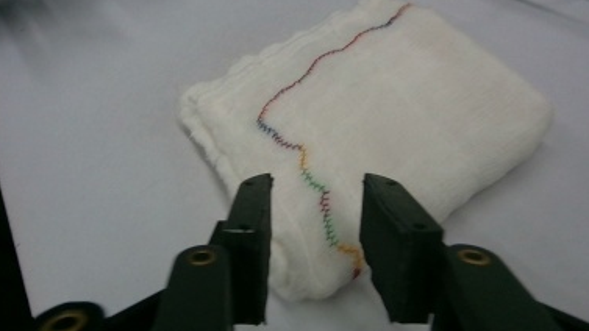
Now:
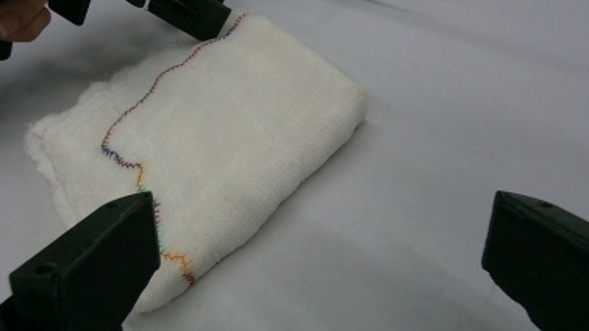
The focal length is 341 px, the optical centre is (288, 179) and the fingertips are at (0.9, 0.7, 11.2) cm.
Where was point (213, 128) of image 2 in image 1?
[382, 123]
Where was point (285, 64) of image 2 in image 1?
[459, 66]
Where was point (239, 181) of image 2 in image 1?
[417, 184]
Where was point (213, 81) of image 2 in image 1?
[378, 73]
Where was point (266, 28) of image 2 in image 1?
[435, 24]
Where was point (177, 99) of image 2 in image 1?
[339, 85]
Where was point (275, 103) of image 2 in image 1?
[451, 107]
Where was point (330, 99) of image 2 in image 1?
[516, 113]
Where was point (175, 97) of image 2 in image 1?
[337, 83]
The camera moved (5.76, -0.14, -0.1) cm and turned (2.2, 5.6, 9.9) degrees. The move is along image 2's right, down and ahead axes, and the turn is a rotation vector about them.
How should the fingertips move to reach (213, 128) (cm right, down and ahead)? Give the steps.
Same point in image 1: (382, 123)
Lens distortion: small
Without the rotation = (382, 123) rotated by (-2.2, -5.6, -9.9) degrees = (337, 125)
Shift in x = 337 - 213 = 124 px
Pixels from centre = 337 - 288 = 49 px
Depth = (focal length × move right - pixels from centre × move ahead) / shift = (341 × 5.76 - 49 × (-0.1)) / 124 = (1964.16 - (-4.9)) / 124 = 1969.06 / 124 = 15.9 cm
Right of the camera = (x - centre x) × depth / focal length = (213 - 288) × 15.9 / 341 = -3.5 cm
Down from the camera = (y - centre y) × depth / focal length = (128 - 179) × 15.9 / 341 = -2.4 cm
Offset = (right, down, depth) - fingertips = (-3.5, -2.4, 15.9) - (0.9, 0.7, 11.2) = (-4.4, -3.1, 4.7) cm
Between the fingers? no
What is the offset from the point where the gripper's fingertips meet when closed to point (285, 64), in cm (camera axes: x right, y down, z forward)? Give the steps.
Same point in image 1: (459, 66)
Lens distortion: small
Without the rotation = (459, 66) rotated by (-2.2, -5.6, -9.9) degrees = (398, 61)
Shift in x = 398 - 285 = 113 px
Pixels from centre = 398 - 288 = 110 px
Depth = (focal length × move right - pixels from centre × move ahead) / shift = (341 × 5.76 - 110 × (-0.1)) / 113 = (1964.16 - (-11)) / 113 = 1975.16 / 113 = 17.5 cm
Right of the camera = (x - centre x) × depth / focal length = (285 - 288) × 17.5 / 341 = -0.2 cm
Down from the camera = (y - centre y) × depth / focal length = (64 - 179) × 17.5 / 341 = -5.9 cm
Offset = (right, down, depth) - fingertips = (-0.2, -5.9, 17.5) - (0.9, 0.7, 11.2) = (-1.1, -6.6, 6.3) cm
Between the fingers? no
